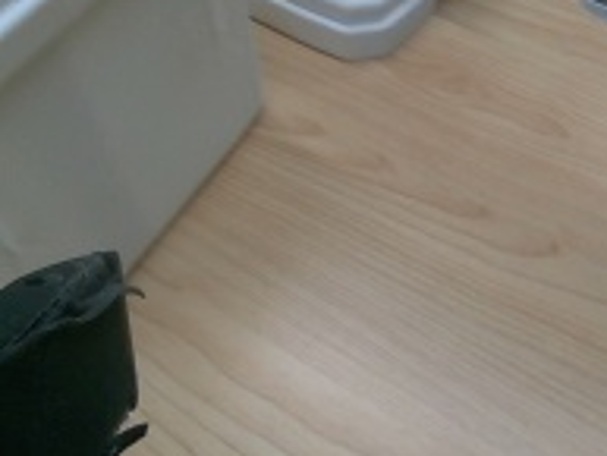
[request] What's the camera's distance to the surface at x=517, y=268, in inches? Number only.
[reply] 10.3
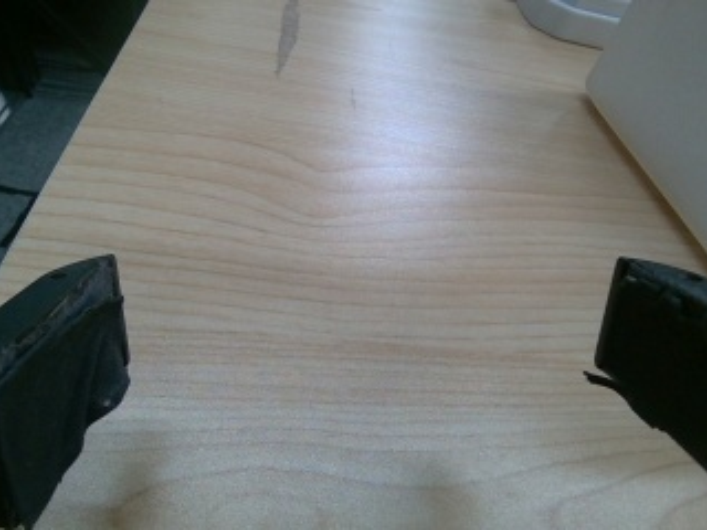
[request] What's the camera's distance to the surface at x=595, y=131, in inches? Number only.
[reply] 12.1
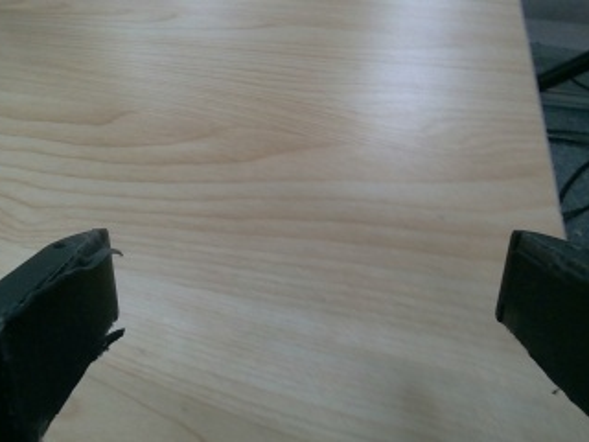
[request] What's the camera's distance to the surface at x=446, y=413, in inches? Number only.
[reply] 4.6
